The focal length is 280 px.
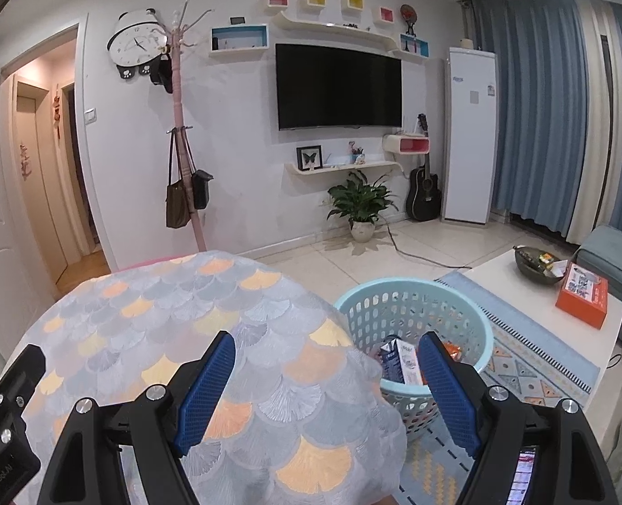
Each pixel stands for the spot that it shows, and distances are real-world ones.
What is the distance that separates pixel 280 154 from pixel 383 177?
3.147 ft

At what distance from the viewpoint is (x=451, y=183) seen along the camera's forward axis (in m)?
2.374

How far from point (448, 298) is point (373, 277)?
1306mm

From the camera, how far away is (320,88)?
173.7 centimetres

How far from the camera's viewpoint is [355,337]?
1.716 ft

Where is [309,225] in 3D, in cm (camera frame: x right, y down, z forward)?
(-1.3, -21.5, 219.9)

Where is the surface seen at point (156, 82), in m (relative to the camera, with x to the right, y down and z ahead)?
(-0.901, -0.979, 1.194)

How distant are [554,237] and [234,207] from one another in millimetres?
2935

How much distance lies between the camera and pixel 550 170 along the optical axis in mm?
1777

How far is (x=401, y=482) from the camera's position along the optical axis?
14.31 inches

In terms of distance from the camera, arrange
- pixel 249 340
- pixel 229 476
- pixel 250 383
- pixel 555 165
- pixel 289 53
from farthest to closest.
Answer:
pixel 555 165
pixel 289 53
pixel 249 340
pixel 250 383
pixel 229 476

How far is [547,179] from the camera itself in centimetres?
182.3

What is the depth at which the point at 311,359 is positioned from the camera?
26.2 centimetres

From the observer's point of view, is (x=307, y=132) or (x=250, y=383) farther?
(x=307, y=132)

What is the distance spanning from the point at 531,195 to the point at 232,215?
2.705 metres

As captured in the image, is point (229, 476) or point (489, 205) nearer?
point (229, 476)

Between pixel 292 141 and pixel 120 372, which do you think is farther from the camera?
pixel 292 141

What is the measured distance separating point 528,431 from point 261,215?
6.639 feet

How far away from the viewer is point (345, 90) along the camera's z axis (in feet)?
5.969

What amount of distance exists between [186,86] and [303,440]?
1924mm

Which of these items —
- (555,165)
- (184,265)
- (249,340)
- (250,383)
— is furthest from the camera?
(555,165)

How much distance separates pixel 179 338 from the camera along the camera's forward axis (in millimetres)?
302

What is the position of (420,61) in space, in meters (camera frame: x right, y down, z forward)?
(0.989, -1.843, 2.033)
